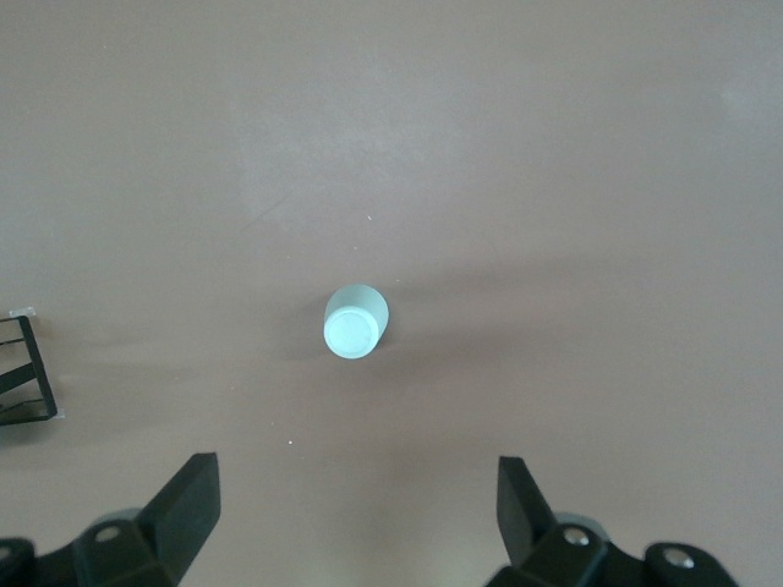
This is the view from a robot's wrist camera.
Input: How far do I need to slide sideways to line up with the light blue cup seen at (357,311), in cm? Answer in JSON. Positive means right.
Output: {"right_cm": -2.3}
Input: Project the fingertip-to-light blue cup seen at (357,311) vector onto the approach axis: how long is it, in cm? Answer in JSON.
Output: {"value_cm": 32.2}
